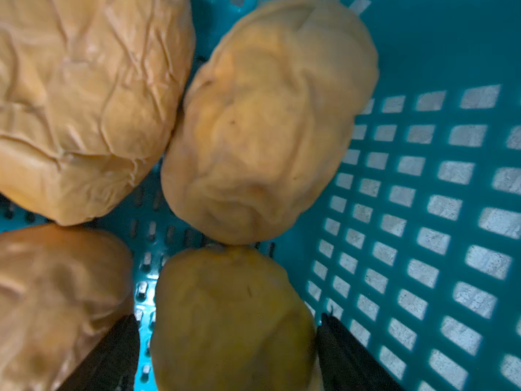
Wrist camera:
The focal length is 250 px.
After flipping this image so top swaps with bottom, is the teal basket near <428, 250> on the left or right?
Right
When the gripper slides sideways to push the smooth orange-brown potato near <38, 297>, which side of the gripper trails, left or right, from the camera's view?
Right
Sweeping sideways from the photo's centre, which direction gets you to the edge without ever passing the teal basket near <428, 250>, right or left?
Left
